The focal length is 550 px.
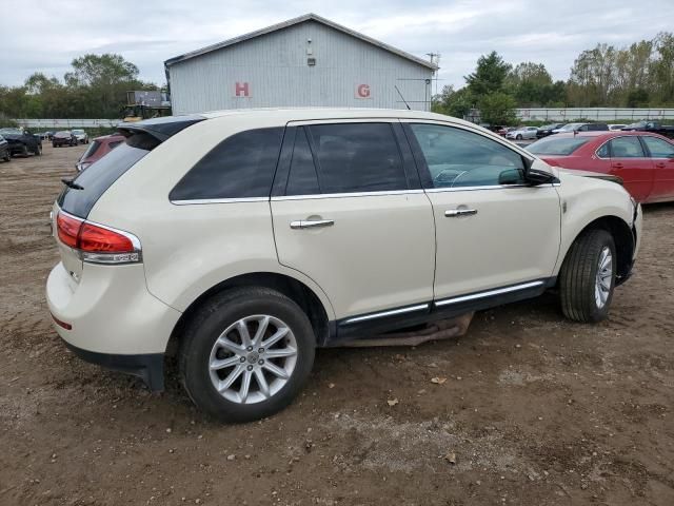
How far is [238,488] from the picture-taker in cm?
263

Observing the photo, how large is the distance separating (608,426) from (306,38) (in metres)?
26.9

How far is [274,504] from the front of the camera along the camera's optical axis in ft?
8.28

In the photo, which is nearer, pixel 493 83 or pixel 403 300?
pixel 403 300

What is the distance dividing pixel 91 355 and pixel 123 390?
84 cm

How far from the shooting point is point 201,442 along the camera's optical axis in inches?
118

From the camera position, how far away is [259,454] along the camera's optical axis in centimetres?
288

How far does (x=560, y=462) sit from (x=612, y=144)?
24.4 feet

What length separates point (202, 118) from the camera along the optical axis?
124 inches

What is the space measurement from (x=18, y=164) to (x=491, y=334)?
26102mm

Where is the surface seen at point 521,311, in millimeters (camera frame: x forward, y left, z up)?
(4840, -1618, -512)

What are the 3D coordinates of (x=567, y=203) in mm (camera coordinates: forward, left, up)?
(4172, -1737, 370)

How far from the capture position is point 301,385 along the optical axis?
3.26 meters

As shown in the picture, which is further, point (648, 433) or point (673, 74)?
point (673, 74)

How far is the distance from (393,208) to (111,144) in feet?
27.1

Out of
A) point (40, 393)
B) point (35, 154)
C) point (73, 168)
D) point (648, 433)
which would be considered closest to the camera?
point (648, 433)

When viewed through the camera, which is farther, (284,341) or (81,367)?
(81,367)

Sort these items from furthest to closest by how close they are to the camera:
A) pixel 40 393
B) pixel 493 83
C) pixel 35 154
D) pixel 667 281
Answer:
pixel 493 83 > pixel 35 154 > pixel 667 281 > pixel 40 393

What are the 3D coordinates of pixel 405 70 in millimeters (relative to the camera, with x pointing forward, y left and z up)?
(28547, -3562, 9436)

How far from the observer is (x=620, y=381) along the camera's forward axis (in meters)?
3.58

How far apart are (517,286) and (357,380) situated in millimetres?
1375

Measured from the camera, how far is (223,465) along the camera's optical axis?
2.80 meters

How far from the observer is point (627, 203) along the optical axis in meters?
4.54
